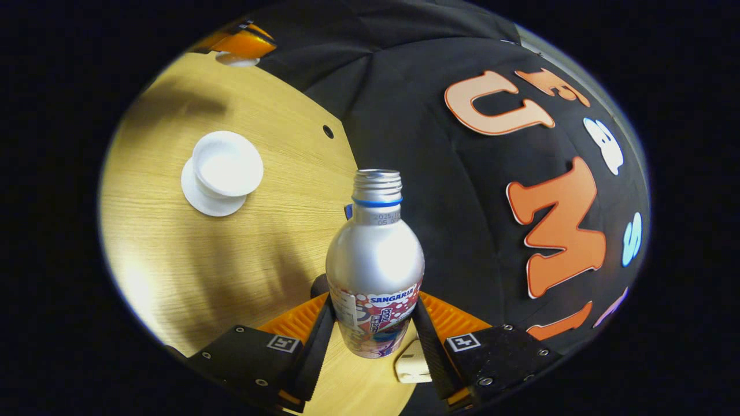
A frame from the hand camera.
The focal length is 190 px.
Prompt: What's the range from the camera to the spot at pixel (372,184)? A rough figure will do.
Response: Depth: 9 centimeters.

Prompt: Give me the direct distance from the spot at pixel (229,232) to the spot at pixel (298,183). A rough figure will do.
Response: Close to 19 centimeters.

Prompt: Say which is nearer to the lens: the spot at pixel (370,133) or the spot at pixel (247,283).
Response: Closer: the spot at pixel (247,283)

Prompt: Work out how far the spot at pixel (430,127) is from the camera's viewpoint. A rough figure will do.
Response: 44 centimeters.

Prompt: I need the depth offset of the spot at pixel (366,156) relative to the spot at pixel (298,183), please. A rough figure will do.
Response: I'd say 21 centimeters.

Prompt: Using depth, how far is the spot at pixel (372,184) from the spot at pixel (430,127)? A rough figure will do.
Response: approx 46 centimeters

